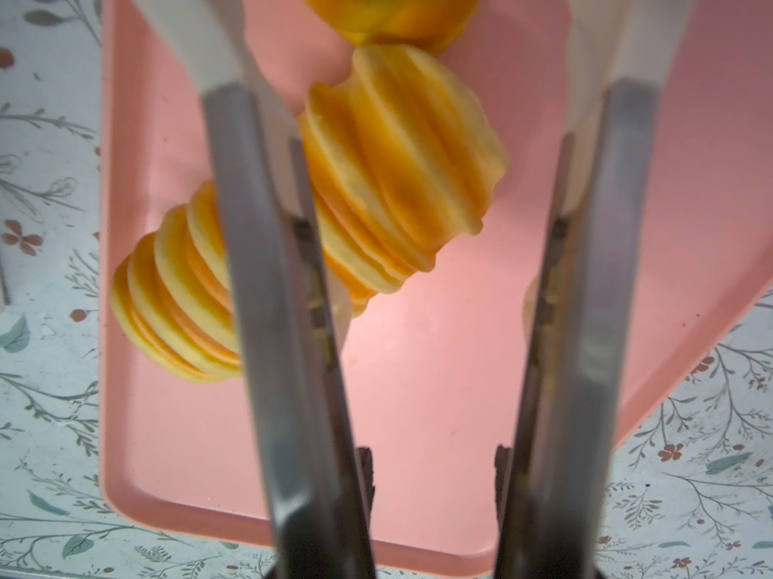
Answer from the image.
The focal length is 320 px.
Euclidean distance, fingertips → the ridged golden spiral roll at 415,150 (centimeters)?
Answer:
8.5 cm
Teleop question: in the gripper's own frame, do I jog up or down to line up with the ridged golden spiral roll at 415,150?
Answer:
up
